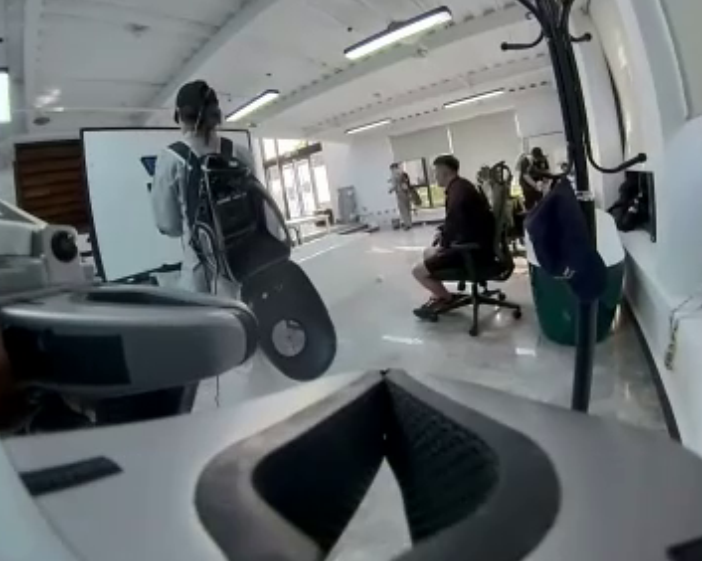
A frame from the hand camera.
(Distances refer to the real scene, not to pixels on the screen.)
Distance (the spot at column 136, row 92, the spot at column 426, row 68) - 4.28 metres.
the spot at column 317, row 70 depth estimate - 3.65 metres.
farther item, the spot at column 351, row 285 vs the spot at column 486, row 207 - The spot at column 351, row 285.
depth of the spot at column 233, row 54 - 2.80 metres.
the spot at column 426, row 68 z-depth - 3.77 metres.
